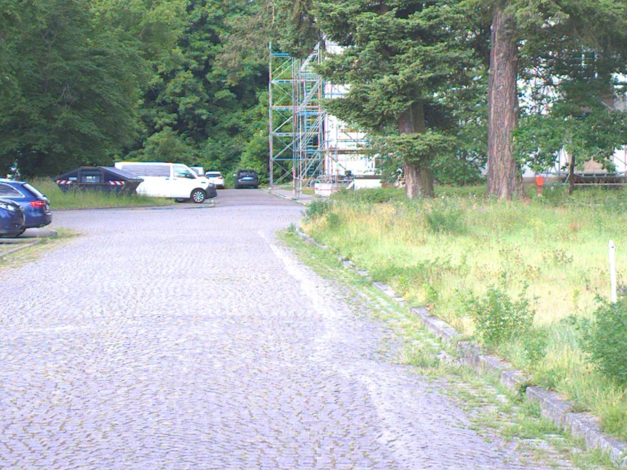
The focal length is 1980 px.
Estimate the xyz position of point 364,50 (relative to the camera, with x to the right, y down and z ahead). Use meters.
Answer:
(1.42, -5.14, 55.39)

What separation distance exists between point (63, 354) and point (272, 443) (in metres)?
5.94

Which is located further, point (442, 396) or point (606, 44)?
point (606, 44)

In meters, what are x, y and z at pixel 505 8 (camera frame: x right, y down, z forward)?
(5.08, -5.96, 52.15)

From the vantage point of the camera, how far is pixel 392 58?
54.8 meters

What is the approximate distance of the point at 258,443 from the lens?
1119 centimetres

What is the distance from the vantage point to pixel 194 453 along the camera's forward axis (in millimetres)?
10833

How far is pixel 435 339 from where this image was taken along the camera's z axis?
1906cm

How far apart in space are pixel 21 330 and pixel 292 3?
3847 cm

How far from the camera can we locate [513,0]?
5127 cm

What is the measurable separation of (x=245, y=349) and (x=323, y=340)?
128 cm

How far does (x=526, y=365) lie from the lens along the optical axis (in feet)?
49.7

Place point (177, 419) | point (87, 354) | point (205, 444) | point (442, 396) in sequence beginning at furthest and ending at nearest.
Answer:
point (87, 354) → point (442, 396) → point (177, 419) → point (205, 444)

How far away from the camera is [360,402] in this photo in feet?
43.7

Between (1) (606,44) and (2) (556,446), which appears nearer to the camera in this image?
(2) (556,446)

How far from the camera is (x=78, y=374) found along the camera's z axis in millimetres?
15208

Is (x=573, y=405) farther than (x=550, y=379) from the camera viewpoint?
No

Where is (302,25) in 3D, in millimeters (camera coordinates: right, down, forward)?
(-308, -5996, 56932)

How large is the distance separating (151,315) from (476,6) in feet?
106

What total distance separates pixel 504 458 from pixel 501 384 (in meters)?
4.03

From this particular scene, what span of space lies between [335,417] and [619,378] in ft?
5.87

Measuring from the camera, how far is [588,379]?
1312 centimetres

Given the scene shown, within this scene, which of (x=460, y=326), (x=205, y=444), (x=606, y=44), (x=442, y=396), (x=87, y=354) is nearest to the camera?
(x=205, y=444)
